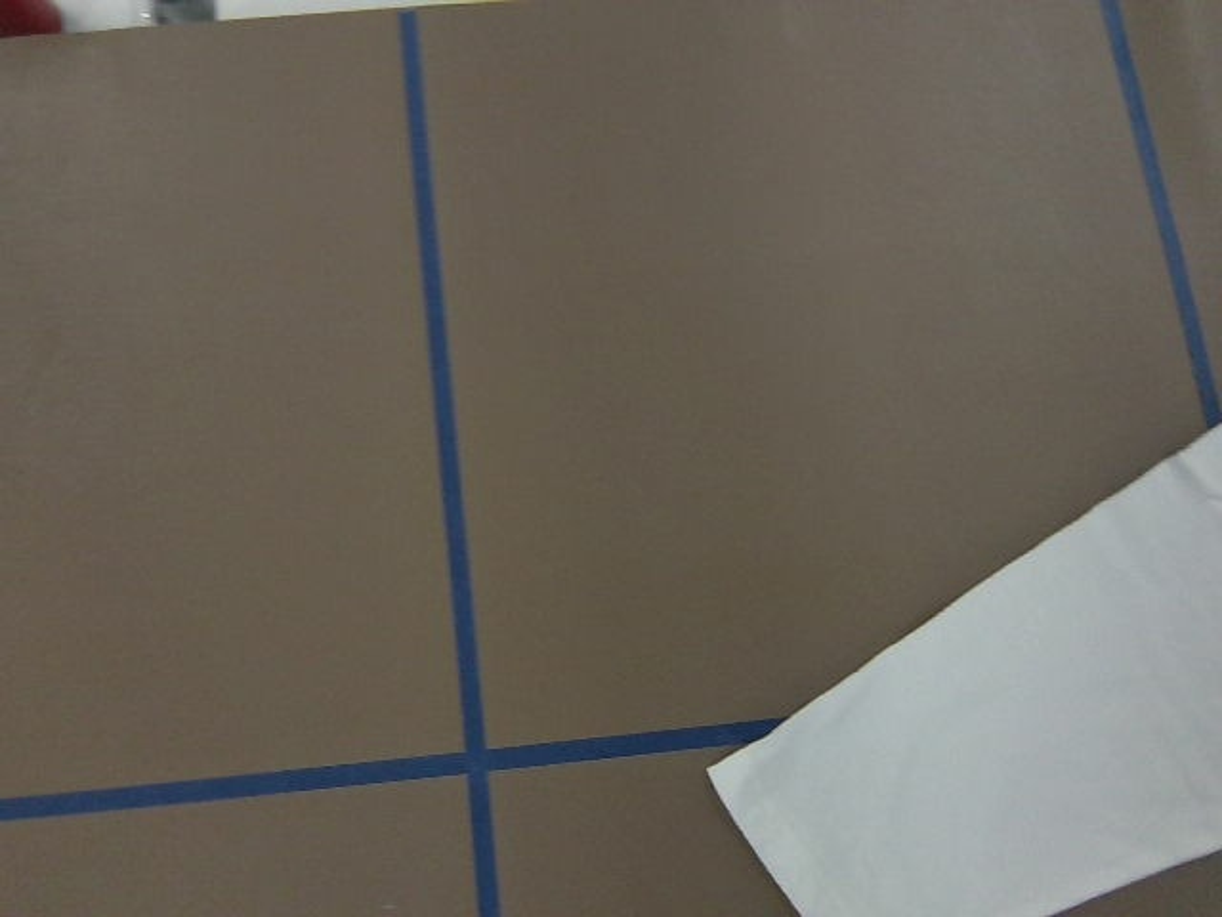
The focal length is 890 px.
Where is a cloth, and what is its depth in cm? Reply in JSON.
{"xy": [1020, 763], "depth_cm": 43.4}
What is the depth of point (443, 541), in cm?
44.1
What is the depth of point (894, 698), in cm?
43.6
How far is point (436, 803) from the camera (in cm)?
41.9
